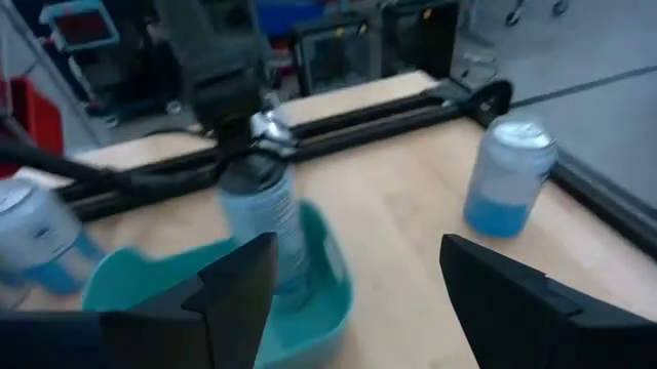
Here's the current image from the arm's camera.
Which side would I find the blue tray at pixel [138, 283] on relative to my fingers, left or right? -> Looks like left.
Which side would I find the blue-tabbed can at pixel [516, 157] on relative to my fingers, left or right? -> Looks like right.
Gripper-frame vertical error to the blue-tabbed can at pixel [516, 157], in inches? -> It's 0.8 inches down in the gripper's frame.
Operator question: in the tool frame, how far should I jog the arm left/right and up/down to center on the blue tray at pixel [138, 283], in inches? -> Shift 7.6 inches left and 5.5 inches down.
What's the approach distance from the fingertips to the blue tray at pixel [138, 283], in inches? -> Estimated 6.5 inches.
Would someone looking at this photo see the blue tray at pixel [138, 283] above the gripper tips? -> No.
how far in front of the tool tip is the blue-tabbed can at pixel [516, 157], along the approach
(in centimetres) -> 18.4 centimetres more.
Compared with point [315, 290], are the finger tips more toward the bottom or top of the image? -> The finger tips are nearer the top of the image than point [315, 290].
